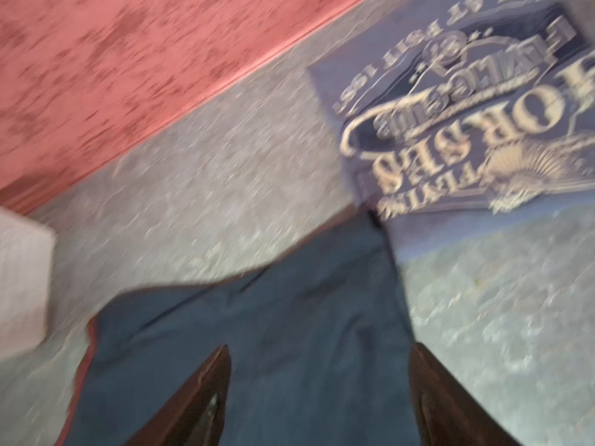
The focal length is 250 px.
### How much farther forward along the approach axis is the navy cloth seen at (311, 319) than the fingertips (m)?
Measured along the approach axis, the fingertips are short of the navy cloth seen at (311, 319) by 0.138 meters.

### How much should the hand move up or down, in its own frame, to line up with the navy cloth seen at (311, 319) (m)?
The gripper's vertical error to the navy cloth seen at (311, 319), expressed in its own frame, is 0.132 meters down.

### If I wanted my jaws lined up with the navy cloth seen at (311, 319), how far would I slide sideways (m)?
I need to move sideways to line up with the navy cloth seen at (311, 319), and the move is 0.002 meters to the left.

